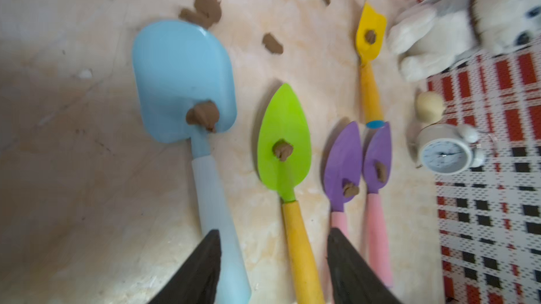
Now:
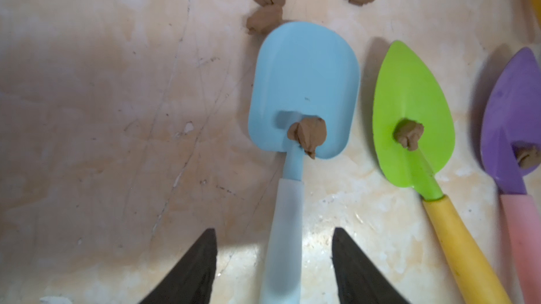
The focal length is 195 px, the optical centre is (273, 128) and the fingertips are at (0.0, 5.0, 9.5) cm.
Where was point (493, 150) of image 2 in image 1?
[331, 180]
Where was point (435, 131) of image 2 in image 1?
[299, 155]
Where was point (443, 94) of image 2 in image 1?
[309, 133]
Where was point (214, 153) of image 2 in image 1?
[105, 108]
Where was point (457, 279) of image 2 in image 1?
[292, 267]
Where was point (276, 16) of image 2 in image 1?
[206, 25]
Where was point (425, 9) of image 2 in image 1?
[310, 76]
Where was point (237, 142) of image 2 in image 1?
[136, 107]
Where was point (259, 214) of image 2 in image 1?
[136, 181]
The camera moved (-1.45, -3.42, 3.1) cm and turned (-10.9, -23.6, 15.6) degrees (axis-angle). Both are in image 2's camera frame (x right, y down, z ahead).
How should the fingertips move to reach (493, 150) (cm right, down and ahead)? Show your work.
In image 1: (331, 180)
Lens distortion: small
Corrected for the turn = (331, 180) rotated by (10.9, 23.6, -15.6) degrees = (444, 116)
Shift in x = 444 - 493 = -49 px
Pixels from centre = 444 - 273 = 171 px
Depth = (focal length * move right - pixels from centre * move ahead) / shift = (195 * (-1.45) - 171 * 3.1) / (-49) = (-282.75 - 530.1) / (-49) = -812.85 / (-49) = 16.6 cm
Right of the camera = (x - centre x) * depth / focal length = (493 - 273) * 16.6 / 195 = 18.7 cm
Down from the camera = (y - centre y) * depth / focal length = (150 - 128) * 16.6 / 195 = 1.9 cm
Offset = (right, down, depth) - fingertips = (18.7, 1.9, 16.6) - (0.0, 5.0, 9.5) = (18.7, -3.1, 7.1) cm
If I closed now, would that point be between the fingertips? no
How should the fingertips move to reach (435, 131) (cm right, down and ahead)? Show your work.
In image 1: (299, 155)
Lens distortion: small
Corrected for the turn = (299, 155) rotated by (10.9, 23.6, -15.6) degrees = (392, 97)
Shift in x = 392 - 435 = -43 px
Pixels from centre = 392 - 273 = 119 px
Depth = (focal length * move right - pixels from centre * move ahead) / shift = (195 * (-1.45) - 119 * 3.1) / (-43) = (-282.75 - 368.9) / (-43) = -651.65 / (-43) = 15.2 cm
Right of the camera = (x - centre x) * depth / focal length = (435 - 273) * 15.2 / 195 = 12.6 cm
Down from the camera = (y - centre y) * depth / focal length = (131 - 128) * 15.2 / 195 = 0.2 cm
Offset = (right, down, depth) - fingertips = (12.6, 0.2, 15.2) - (0.0, 5.0, 9.5) = (12.6, -4.8, 5.7) cm
If I closed now, would that point be between the fingertips? no
